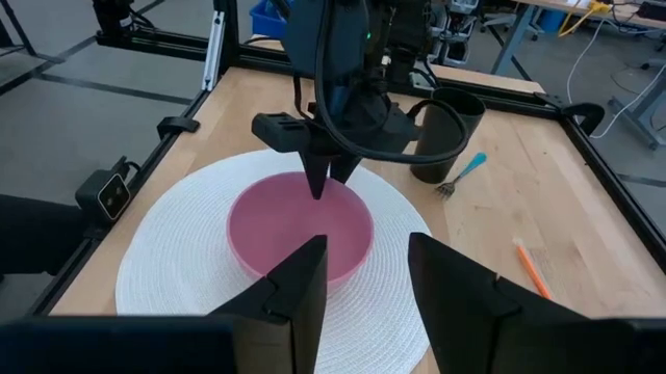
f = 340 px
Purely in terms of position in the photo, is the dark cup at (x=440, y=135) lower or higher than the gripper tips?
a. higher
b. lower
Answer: a.
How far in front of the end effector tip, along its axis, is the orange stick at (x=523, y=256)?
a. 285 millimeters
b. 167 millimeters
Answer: a.
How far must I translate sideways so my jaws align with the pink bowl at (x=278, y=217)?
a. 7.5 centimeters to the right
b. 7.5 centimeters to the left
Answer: b.
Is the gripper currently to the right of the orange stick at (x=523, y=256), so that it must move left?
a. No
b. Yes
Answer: a.
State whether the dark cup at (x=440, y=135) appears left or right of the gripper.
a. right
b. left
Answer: a.
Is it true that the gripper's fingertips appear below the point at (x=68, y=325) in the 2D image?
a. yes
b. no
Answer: b.
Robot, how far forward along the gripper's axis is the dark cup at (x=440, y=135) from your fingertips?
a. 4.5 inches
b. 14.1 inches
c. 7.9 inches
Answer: b.
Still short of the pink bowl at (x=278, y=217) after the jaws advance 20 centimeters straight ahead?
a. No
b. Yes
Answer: b.
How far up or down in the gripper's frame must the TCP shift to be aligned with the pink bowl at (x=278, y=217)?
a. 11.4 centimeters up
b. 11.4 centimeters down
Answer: b.
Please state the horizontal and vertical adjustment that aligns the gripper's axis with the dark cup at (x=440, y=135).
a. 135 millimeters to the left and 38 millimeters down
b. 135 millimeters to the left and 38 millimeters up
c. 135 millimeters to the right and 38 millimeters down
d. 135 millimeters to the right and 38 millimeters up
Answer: c.
